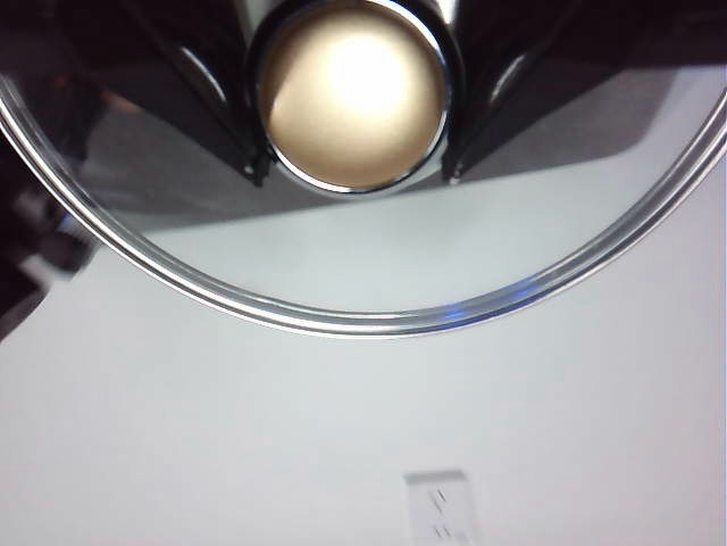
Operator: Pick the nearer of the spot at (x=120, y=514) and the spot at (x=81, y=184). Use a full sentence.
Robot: Comparing the spot at (x=120, y=514) and the spot at (x=81, y=184), the smaller distance from the camera belongs to the spot at (x=81, y=184).
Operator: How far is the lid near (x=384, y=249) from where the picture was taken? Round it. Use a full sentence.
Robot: The distance from the camera to the lid near (x=384, y=249) is 74cm.
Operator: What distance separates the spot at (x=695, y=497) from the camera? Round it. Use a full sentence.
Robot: Looking through the camera, the spot at (x=695, y=497) is about 61cm away.
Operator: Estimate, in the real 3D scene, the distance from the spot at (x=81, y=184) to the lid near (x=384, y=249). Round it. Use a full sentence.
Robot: The segment joining the spot at (x=81, y=184) and the lid near (x=384, y=249) has a length of 57cm.
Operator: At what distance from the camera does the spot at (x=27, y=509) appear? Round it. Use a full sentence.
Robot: The distance from the camera to the spot at (x=27, y=509) is 73cm.
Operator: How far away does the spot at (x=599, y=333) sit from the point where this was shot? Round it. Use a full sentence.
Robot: The camera's distance to the spot at (x=599, y=333) comes out to 66cm.
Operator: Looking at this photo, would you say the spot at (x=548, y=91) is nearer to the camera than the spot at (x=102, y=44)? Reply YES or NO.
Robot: NO
